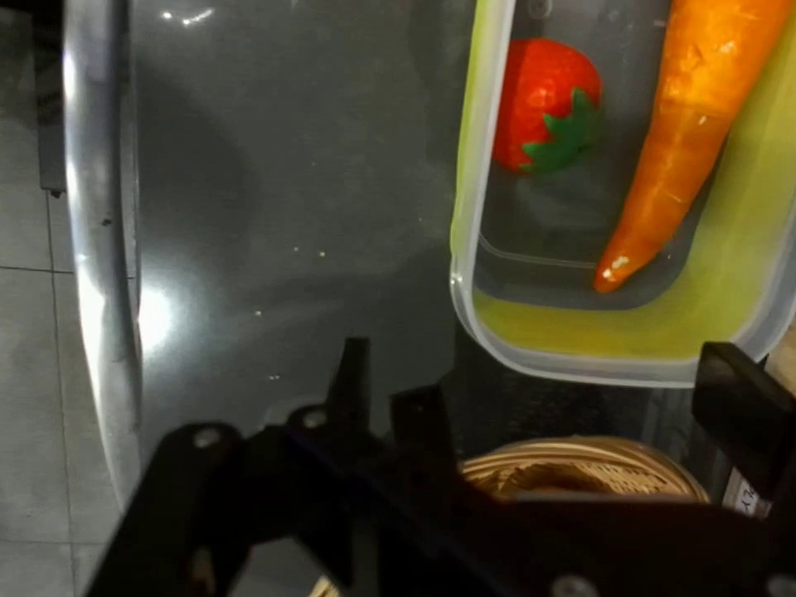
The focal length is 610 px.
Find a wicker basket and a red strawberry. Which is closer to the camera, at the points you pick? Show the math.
Wicker basket: pixel (581, 457), depth: about 21.0 cm
Red strawberry: pixel (544, 99), depth: about 18.9 cm
Comparison: 18.9 < 21.0
Answer: red strawberry
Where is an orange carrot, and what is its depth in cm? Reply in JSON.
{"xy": [689, 141], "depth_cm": 21.3}
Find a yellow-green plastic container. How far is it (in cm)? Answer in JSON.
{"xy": [581, 336], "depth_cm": 22.2}
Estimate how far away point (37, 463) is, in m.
1.220
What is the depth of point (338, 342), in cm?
26.2
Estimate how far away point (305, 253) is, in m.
0.247
